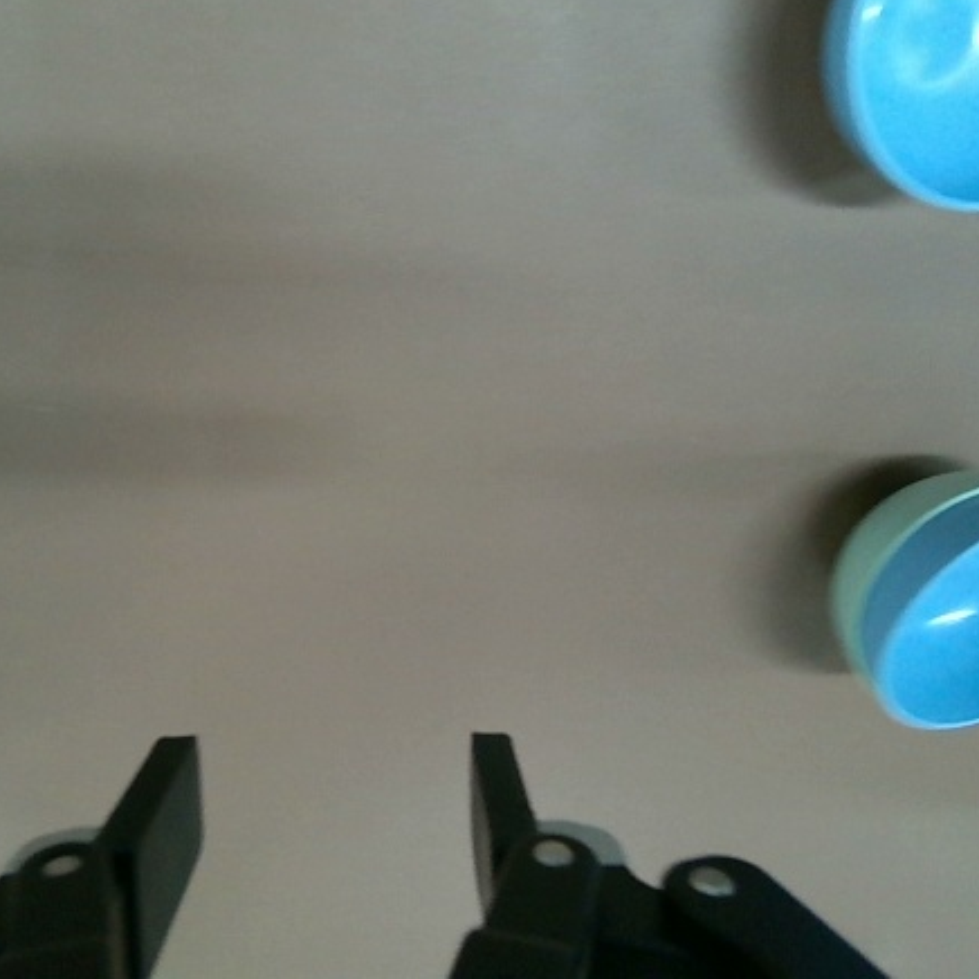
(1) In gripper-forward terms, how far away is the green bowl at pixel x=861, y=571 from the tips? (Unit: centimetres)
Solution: approx. 24.8 centimetres
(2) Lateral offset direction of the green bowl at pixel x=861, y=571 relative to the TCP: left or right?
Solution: right
